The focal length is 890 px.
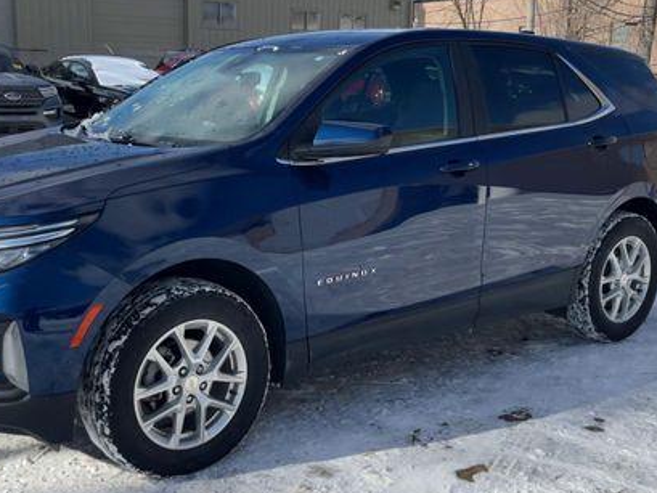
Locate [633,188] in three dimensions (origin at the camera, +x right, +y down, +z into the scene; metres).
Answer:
(1.75, -0.33, 5.24)

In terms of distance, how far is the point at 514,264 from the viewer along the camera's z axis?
4595 mm

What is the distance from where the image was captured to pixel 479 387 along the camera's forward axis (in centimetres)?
453

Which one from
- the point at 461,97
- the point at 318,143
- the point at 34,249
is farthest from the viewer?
the point at 461,97

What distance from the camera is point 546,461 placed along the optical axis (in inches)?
146

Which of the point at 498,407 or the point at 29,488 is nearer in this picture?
the point at 29,488

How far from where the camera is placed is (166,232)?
128 inches

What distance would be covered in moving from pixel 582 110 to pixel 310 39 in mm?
1642

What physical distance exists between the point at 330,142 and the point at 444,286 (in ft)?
3.27

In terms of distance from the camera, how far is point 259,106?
397 cm

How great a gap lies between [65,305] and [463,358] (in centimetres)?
259

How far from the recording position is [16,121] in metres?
11.9

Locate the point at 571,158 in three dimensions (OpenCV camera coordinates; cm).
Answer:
(130, -47, 487)

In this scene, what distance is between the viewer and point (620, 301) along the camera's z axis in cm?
532

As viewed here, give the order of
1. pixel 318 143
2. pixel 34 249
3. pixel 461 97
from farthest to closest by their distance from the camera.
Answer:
pixel 461 97
pixel 318 143
pixel 34 249

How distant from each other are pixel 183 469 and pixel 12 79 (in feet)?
33.8

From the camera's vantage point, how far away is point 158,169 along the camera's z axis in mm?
3369

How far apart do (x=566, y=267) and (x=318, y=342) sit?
178 centimetres

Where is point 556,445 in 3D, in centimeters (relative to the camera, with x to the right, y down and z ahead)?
(97, 85, 386)

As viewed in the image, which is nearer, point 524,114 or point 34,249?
point 34,249

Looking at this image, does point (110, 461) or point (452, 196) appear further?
point (452, 196)

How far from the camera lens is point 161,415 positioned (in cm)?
332

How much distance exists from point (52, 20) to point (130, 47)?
245 centimetres
